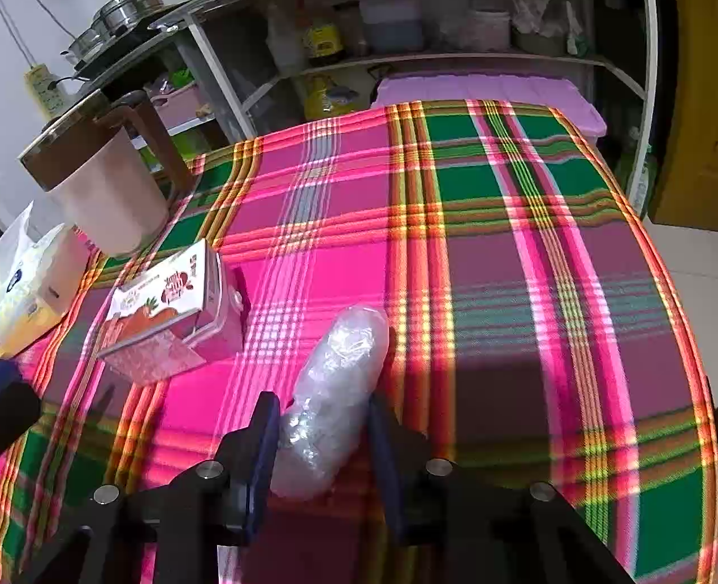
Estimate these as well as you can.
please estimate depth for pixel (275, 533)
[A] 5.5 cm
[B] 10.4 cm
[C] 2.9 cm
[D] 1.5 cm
B
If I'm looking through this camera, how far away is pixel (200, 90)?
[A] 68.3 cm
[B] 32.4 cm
A
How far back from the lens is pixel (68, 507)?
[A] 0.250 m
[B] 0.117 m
B
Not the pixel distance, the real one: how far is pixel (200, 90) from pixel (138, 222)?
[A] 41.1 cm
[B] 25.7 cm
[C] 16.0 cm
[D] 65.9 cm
D
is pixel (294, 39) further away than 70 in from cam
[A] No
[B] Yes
A
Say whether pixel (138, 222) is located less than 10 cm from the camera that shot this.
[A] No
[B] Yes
A
